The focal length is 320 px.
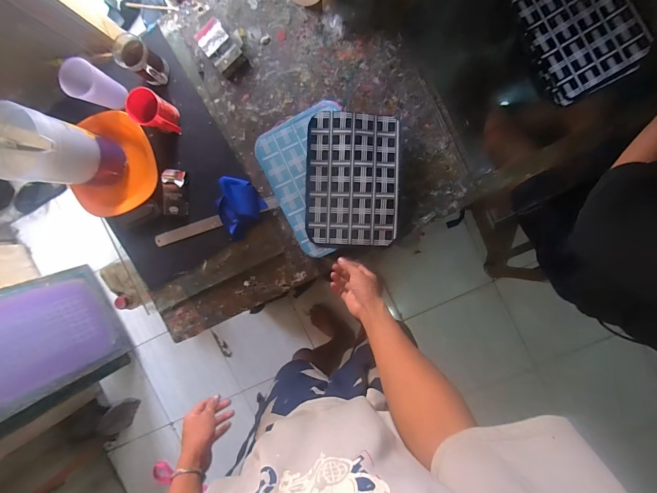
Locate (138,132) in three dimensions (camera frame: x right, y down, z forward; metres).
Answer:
(-0.434, -0.262, 0.725)

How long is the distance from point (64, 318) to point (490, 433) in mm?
1698

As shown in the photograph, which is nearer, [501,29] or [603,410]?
[501,29]

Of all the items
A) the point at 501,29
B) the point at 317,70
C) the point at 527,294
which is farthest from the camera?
the point at 527,294

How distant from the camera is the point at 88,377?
4.846 feet

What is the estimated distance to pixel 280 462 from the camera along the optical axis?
303mm

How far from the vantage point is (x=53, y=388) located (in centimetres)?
131.1

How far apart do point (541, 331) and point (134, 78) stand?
5.586 feet

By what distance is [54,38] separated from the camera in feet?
2.17

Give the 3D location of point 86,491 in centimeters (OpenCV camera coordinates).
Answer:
(-112.5, 114.3, 147.5)

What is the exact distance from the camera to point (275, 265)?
747mm

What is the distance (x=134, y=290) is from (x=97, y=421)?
3.308ft

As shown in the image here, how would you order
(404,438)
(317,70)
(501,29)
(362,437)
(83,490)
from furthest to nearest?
1. (83,490)
2. (501,29)
3. (317,70)
4. (404,438)
5. (362,437)

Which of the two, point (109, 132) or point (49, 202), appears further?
point (49, 202)

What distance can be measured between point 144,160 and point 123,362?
1.37 m

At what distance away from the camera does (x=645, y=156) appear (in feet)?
1.92

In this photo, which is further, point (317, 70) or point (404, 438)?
point (317, 70)

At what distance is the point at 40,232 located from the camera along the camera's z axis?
1.58 metres

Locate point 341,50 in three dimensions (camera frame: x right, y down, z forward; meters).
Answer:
(0.028, -0.431, 0.697)

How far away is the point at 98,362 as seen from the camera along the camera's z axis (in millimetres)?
1444

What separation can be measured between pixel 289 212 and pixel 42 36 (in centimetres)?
61.2

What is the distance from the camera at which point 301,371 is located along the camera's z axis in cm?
76.5

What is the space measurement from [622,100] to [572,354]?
42.55 inches
